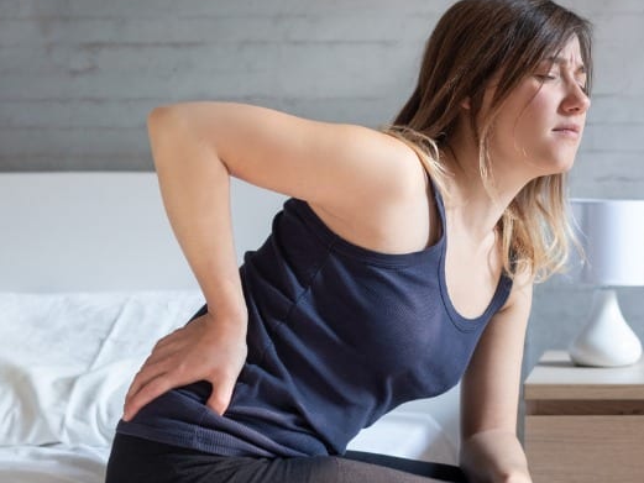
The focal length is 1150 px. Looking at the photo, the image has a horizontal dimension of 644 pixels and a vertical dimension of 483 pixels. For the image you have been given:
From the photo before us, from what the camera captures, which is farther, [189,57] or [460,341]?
[189,57]

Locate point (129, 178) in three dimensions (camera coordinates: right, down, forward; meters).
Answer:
(-0.52, -0.17, 3.11)

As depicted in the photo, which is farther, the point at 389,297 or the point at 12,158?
the point at 12,158

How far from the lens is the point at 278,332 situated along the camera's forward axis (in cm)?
131

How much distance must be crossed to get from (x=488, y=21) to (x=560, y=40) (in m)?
0.10

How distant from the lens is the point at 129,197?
10.2 ft

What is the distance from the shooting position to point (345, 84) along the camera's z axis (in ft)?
10.6

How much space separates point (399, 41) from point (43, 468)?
1.69m

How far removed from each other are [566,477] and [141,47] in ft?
5.57

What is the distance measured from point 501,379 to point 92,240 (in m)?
1.74

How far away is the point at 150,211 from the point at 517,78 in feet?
6.05

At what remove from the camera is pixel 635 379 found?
102 inches

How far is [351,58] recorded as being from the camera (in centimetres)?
323

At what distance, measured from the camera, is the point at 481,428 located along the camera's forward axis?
5.35ft

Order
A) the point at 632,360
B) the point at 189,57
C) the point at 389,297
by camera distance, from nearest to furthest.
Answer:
the point at 389,297, the point at 632,360, the point at 189,57

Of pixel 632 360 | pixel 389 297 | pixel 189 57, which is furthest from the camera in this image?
pixel 189 57

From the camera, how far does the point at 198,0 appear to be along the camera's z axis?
10.7ft

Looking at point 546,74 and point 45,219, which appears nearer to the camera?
point 546,74

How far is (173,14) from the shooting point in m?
3.28

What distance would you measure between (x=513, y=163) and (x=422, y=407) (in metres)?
1.60

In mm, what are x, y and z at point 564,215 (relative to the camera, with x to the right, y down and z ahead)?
(346, -37, 1641)

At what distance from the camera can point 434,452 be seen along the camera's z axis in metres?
2.56

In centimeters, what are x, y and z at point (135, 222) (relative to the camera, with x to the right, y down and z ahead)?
(-50, -5, 310)
